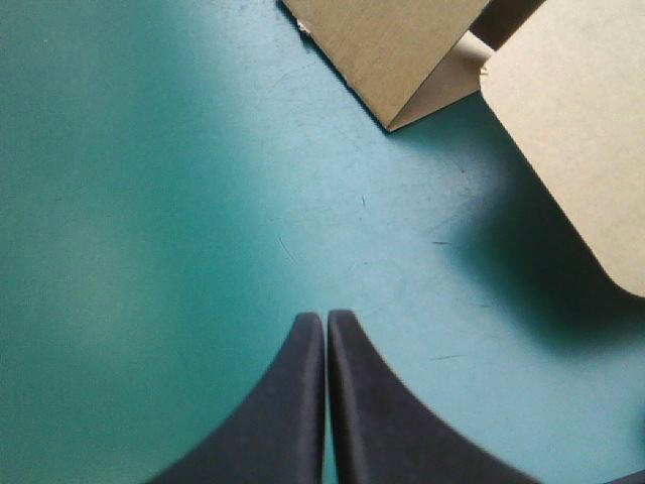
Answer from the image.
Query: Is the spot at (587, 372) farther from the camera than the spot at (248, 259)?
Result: no
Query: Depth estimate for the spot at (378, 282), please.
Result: 10.5 inches
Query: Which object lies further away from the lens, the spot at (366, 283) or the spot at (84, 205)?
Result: the spot at (84, 205)
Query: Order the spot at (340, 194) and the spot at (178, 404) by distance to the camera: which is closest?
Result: the spot at (178, 404)
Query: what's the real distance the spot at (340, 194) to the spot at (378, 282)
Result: 2.5 inches
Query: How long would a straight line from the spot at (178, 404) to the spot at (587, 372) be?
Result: 7.6 inches
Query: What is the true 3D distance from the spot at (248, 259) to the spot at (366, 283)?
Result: 2.7 inches
